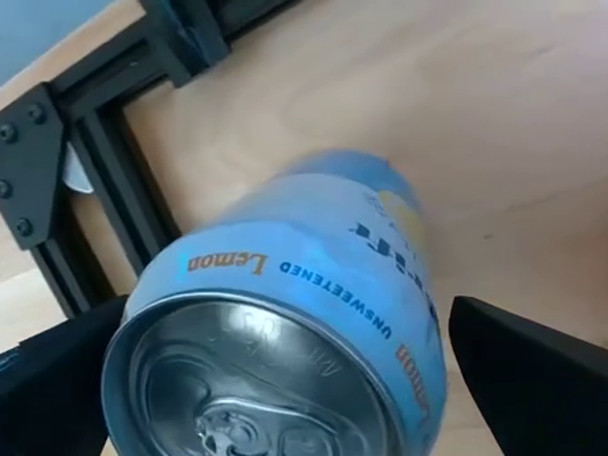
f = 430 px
Q: If this photo were turned upside down, which would then appear higher in it: the black frame rail at (174, 44) or the silver-topped soda can at (273, 379)?
A: the silver-topped soda can
Q: Looking from the camera, should the label 'the black frame rail at (174, 44) is on the left of the silver-topped soda can at (273, 379)' be rejected?
A: no
